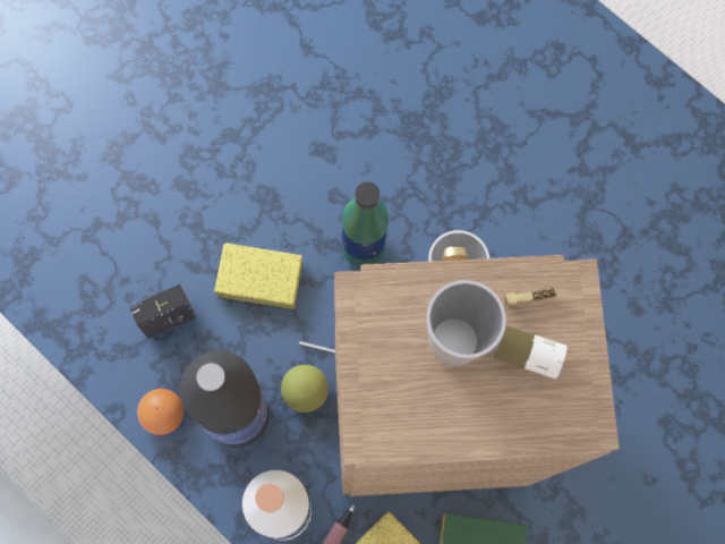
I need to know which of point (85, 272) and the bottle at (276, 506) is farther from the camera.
point (85, 272)
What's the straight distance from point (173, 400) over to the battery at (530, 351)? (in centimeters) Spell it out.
fifty-nine centimetres
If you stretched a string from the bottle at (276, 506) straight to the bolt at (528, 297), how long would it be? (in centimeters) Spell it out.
thirty-five centimetres
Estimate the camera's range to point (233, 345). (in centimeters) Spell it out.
one hundred forty-eight centimetres
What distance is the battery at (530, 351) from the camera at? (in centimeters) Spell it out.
one hundred centimetres
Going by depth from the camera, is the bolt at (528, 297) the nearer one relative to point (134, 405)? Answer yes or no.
yes
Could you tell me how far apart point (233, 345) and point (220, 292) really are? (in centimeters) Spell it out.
eight centimetres
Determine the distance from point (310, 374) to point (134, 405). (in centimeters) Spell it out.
twenty-five centimetres
